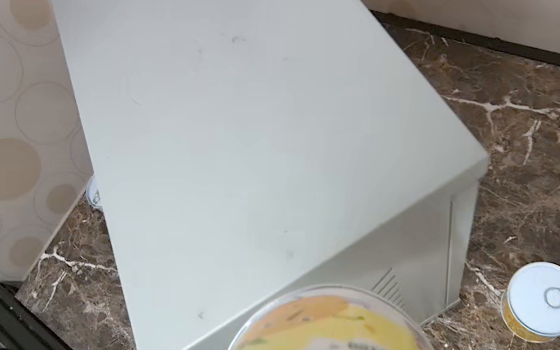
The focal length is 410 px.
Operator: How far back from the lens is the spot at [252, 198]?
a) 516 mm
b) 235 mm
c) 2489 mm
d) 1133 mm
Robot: b
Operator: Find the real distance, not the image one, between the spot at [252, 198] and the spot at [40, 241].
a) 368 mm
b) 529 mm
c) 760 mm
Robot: c
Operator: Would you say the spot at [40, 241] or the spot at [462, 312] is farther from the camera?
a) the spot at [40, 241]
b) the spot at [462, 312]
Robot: a
